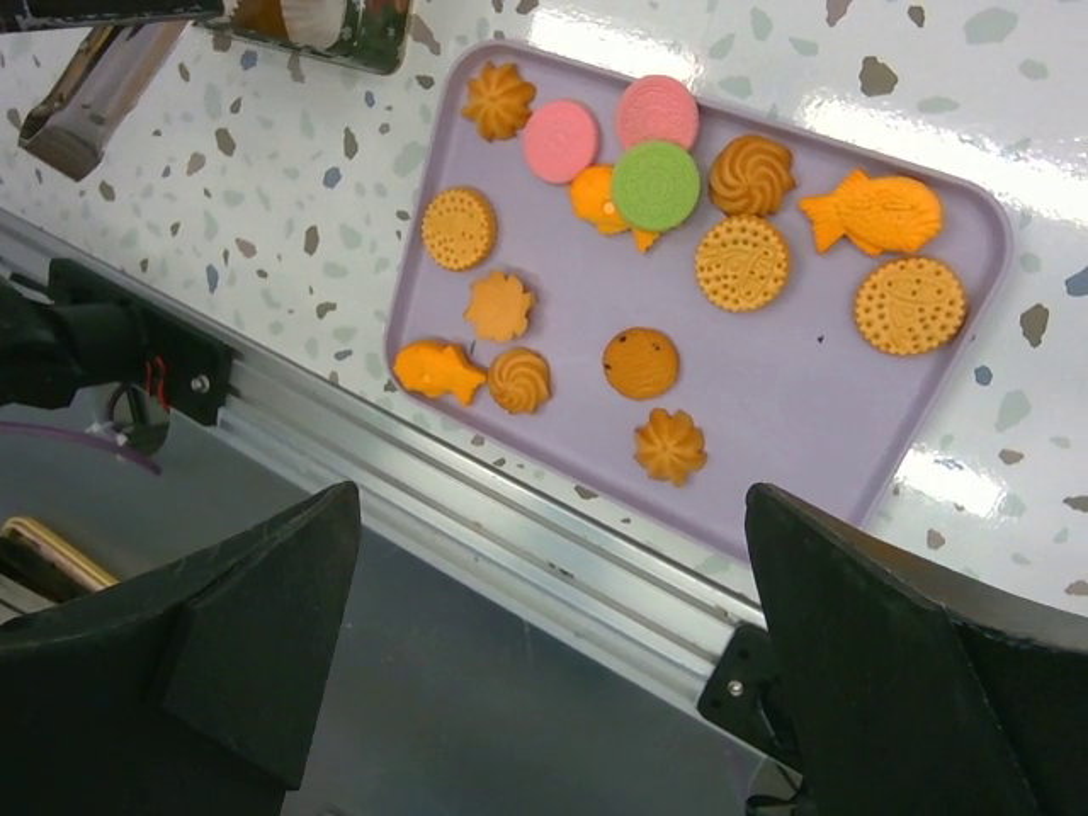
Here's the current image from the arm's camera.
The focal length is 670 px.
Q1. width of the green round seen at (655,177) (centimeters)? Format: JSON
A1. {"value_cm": 4.4}

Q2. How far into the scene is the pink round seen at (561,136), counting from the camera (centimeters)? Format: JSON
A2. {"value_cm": 36.3}

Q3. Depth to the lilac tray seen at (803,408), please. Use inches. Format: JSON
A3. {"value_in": 13.9}

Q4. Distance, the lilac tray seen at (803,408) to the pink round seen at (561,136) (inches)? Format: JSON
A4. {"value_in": 7.7}

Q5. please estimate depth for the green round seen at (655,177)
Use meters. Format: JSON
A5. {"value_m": 0.336}

